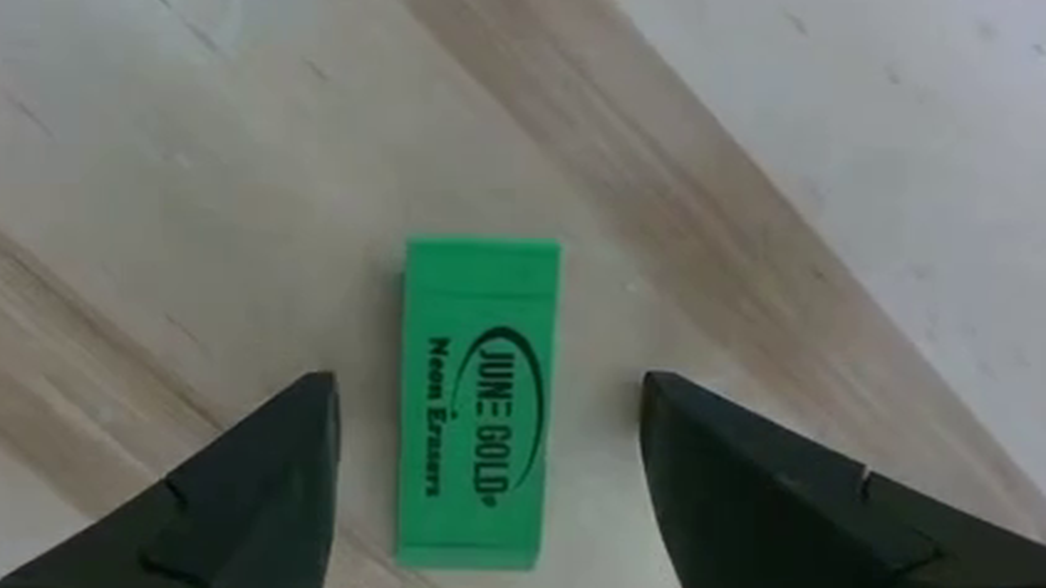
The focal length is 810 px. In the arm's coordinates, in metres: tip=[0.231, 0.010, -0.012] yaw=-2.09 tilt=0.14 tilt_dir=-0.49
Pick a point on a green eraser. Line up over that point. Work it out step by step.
Green eraser: at (479, 398)
Where the gripper would land: (512, 405)
Error right in the image ≈ -0.005 m
Error up in the image ≈ 0.003 m
Image right, in the arm's axes = (cos(yaw), sin(yaw)) = (cos(-2.09), sin(-2.09)) = (-0.496, -0.868)
Image up, in the arm's axes = (-sin(yaw), cos(yaw)) = (0.868, -0.496)
Move = error right × image right + error up × image up = -0.005 × (-0.496, -0.868) + 0.003 × (0.868, -0.496) = (0.005, 0.003) m
New position = tip + move = (0.231, 0.010) + (0.005, 0.003) = (0.236, 0.013) m
Distance to move = √(0.005² + 0.003²) = 0.006 m
Already lined up (within 0.02 m)? 0.006 < 0.02, so yes
